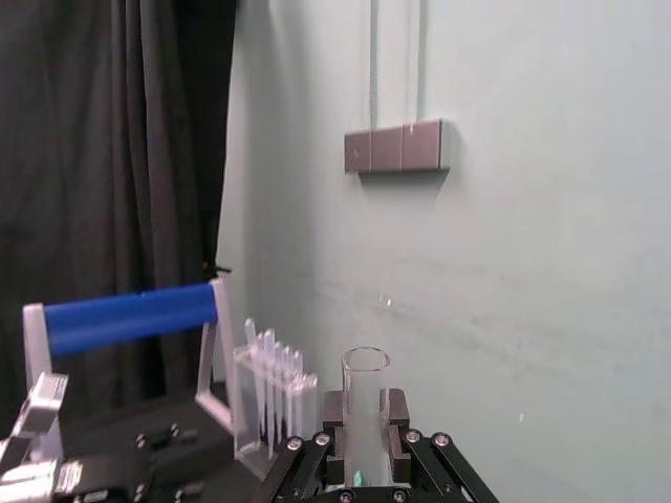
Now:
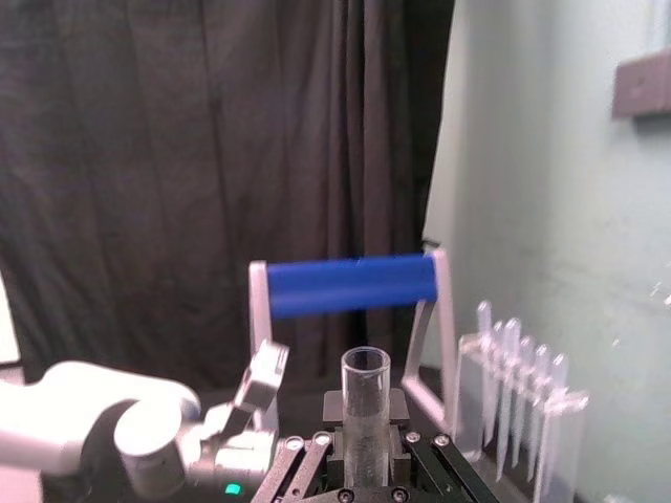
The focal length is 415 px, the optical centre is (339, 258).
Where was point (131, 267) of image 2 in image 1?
out of view
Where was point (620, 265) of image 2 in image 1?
[360, 280]
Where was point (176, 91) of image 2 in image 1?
out of view
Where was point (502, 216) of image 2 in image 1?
[280, 245]
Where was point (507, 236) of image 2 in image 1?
[285, 261]
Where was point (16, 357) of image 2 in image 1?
out of view
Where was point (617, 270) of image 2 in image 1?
[359, 284]
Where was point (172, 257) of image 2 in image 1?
out of view
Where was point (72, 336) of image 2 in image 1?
out of view
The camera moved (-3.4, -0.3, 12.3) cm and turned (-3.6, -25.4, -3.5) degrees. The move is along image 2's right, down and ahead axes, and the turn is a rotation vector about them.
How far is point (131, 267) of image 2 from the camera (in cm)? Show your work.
Match in image 1: out of view, so can't triangulate
Estimated depth ≈ 116.5 cm
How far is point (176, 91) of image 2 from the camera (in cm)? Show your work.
Match in image 1: out of view, so can't triangulate
Estimated depth ≈ 110.1 cm
